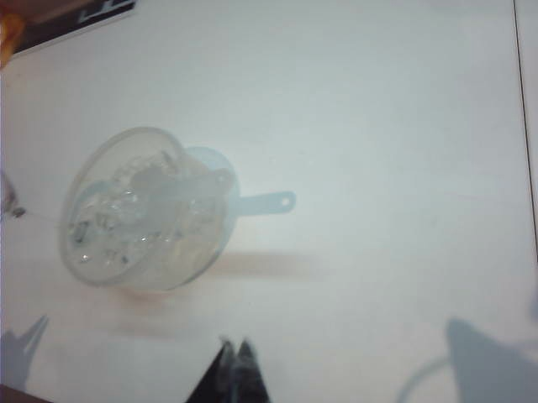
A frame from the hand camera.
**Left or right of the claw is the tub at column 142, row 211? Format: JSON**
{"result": "left"}

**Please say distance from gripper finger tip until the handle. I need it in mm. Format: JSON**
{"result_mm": 273}

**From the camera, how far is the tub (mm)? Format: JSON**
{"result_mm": 348}

